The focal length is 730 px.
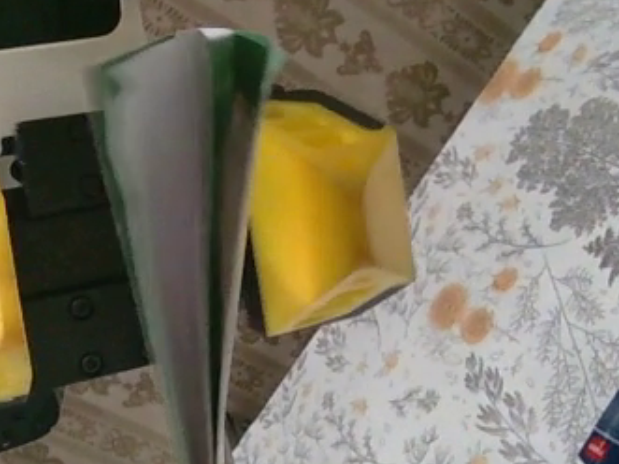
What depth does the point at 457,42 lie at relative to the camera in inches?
29.63

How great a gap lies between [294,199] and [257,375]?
682mm

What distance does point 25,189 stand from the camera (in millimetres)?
175

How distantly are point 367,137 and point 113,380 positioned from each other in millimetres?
681

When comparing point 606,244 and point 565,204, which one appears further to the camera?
point 565,204

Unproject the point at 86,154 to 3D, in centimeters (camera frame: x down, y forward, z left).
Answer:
(-2.0, 18.1, 5.7)

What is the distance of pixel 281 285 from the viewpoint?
174 mm

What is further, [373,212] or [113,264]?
[113,264]

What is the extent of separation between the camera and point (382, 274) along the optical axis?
138 mm

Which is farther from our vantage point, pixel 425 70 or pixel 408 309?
pixel 425 70

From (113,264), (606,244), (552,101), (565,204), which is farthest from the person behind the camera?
(552,101)

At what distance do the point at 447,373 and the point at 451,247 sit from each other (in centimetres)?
11.4

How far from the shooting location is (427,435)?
539 mm

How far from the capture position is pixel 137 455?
0.816 metres

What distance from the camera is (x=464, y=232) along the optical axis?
24.24 inches

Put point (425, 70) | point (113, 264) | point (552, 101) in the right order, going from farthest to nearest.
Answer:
point (425, 70), point (552, 101), point (113, 264)

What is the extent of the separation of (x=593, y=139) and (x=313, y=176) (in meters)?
0.449

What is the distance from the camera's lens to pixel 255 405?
0.829m

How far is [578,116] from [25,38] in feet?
1.577

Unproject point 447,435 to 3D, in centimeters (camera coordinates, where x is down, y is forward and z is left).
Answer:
(14.2, 52.3, -9.5)

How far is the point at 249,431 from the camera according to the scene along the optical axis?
74.9 centimetres

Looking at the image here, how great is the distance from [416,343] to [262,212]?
1.461 feet

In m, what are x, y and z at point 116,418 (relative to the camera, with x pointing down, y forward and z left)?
(0.208, 0.792, 0.215)
